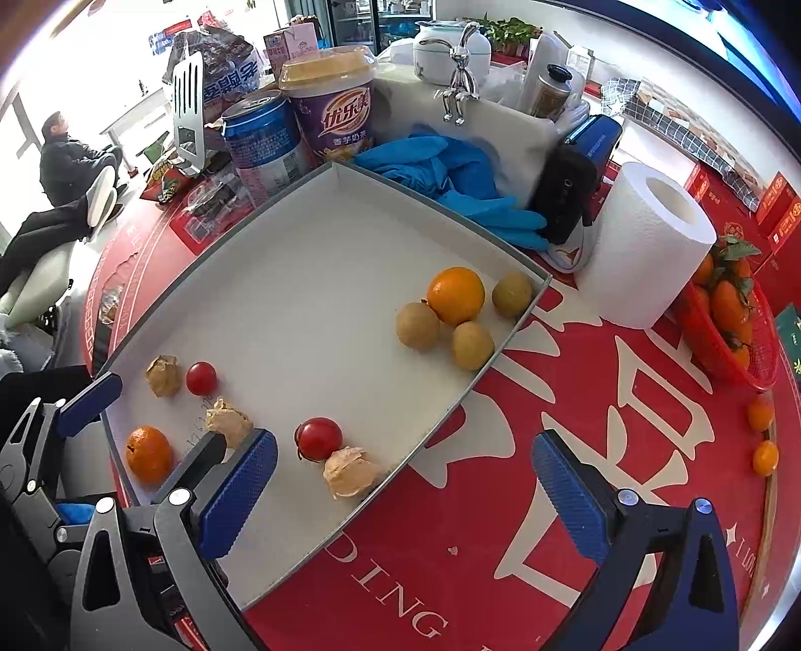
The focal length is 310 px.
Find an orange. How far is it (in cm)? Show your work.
Position in the image: (454, 295)
Edges: (439, 273), (474, 317)
Apparent size = sqrt((474 - 439)^2 + (317 - 273)^2) = 56 px
Actual size ≈ 3.3 cm
Distance = focal length * actual size / apparent size = 310 * 3.3 / 56 = 18.3 cm
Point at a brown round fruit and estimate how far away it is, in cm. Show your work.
Position in the image: (415, 322)
Edges: (417, 302), (417, 349)
Apparent size = 349 - 302 = 47 px
Actual size ≈ 2.7 cm
Distance = focal length * actual size / apparent size = 310 * 2.7 / 47 = 17.8 cm
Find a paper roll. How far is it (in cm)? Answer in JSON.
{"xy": [655, 234], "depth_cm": 12.3}
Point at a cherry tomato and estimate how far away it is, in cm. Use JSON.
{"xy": [201, 378], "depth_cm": 16.9}
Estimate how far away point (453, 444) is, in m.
0.167
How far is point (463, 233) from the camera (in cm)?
20.1
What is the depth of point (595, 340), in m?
0.189
